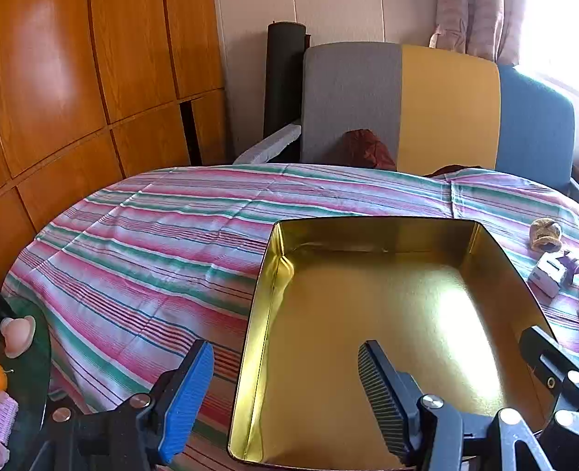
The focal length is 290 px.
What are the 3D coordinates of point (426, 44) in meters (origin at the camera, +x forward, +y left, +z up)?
(0.936, -0.592, 0.854)

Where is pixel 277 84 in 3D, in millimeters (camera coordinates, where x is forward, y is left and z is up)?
(1094, 47, 645)

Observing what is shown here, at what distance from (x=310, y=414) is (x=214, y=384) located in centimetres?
9.1

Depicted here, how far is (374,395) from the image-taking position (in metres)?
0.086

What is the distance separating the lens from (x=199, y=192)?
0.577 meters

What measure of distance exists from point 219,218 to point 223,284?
0.547ft

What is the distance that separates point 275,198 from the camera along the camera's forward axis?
1.686 feet

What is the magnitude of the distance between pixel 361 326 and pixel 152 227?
0.395 meters

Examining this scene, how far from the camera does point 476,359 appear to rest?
217mm

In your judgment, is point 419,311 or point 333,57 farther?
point 333,57

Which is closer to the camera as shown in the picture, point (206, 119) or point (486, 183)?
point (486, 183)

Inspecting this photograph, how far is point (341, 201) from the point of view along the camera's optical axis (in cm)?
48.6

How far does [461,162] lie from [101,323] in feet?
3.627

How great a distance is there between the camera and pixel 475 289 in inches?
11.51

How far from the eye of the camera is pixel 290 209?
0.475m

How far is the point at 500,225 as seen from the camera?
0.407 meters

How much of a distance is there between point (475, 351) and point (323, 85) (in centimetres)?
103.0

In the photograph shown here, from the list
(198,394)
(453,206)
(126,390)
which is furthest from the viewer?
(453,206)

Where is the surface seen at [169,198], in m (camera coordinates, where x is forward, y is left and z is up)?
(0.572, 0.256, 0.085)

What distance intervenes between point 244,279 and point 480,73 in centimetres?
106.5

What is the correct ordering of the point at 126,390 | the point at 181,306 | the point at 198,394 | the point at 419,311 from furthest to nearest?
the point at 181,306 → the point at 419,311 → the point at 126,390 → the point at 198,394

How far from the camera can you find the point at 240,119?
4.698 feet
